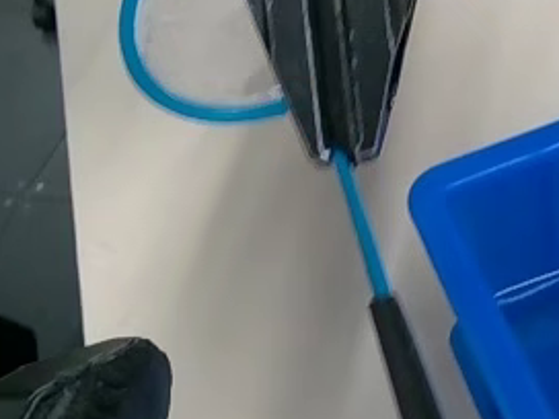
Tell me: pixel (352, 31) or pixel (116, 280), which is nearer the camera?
pixel (352, 31)
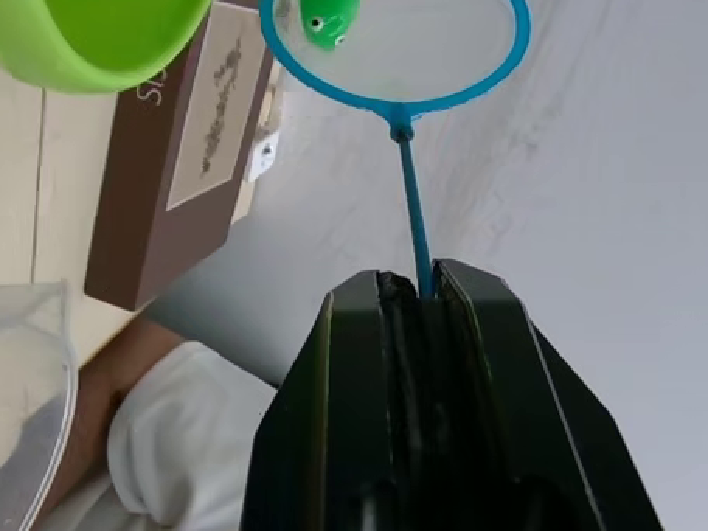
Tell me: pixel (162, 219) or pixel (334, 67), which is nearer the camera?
pixel (334, 67)
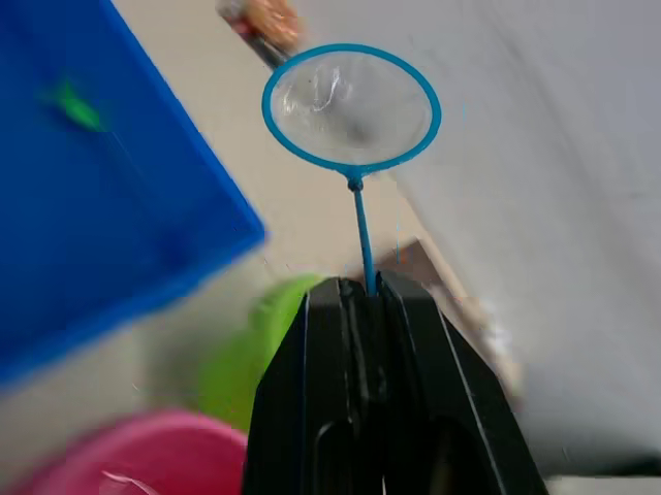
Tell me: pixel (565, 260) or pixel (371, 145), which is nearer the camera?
pixel (371, 145)
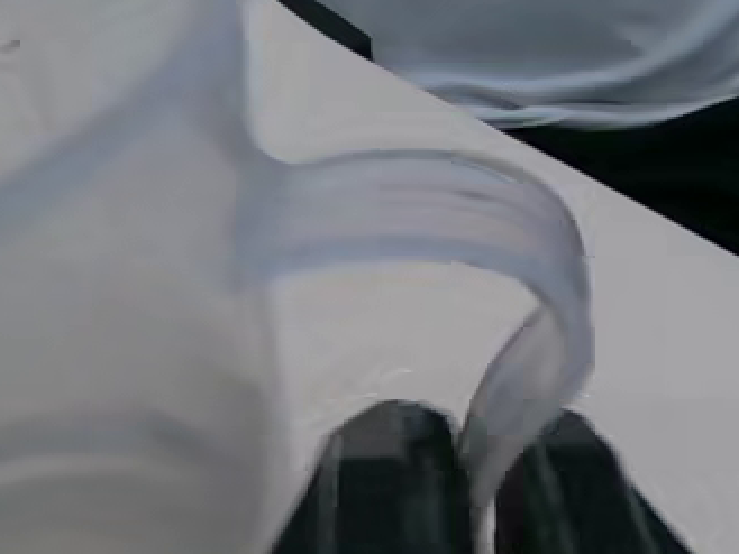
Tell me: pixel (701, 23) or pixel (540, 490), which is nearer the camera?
pixel (540, 490)
